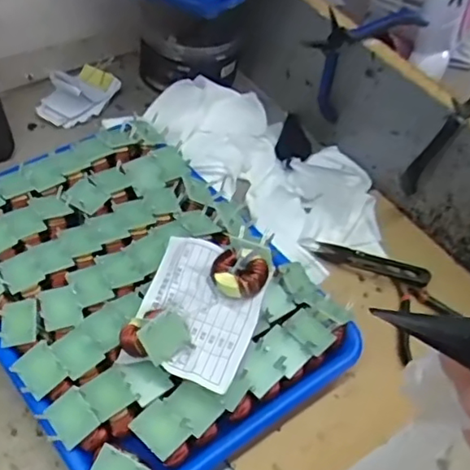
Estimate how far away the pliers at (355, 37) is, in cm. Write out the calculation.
Edge pixels: (419, 12), (322, 115)
True size across the line of sight ≈ 14.0 cm
Size in pixels = sqrt((419 - 322)^2 + (115 - 12)^2) = 141 px
Focal length ≈ 580 px
Depth = focal length * true size / size in pixels = 580 * 14.0 / 141 = 57.6 cm
